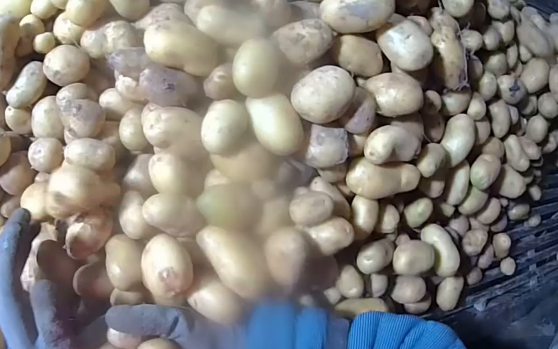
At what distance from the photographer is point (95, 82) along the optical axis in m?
0.38

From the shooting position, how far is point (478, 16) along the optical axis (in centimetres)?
43.6

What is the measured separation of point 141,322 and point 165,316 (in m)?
0.02

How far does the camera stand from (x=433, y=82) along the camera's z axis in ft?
1.39

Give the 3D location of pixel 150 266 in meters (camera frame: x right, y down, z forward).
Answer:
(-0.106, 0.077, 0.307)

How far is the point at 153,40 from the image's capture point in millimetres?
305

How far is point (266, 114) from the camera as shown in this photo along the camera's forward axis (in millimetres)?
341

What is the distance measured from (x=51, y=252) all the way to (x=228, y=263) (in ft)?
0.59

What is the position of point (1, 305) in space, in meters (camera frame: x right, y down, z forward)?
(-0.228, 0.108, 0.250)

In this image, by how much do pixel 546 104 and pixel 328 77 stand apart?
1.537 ft

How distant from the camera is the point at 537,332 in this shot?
46.2cm

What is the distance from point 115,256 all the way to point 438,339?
1.018 ft

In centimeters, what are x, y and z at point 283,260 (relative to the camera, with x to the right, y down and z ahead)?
(0.4, 7.5, 33.5)

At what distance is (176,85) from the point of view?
329 millimetres

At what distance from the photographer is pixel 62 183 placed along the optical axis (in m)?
0.29

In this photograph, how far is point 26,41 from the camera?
345mm
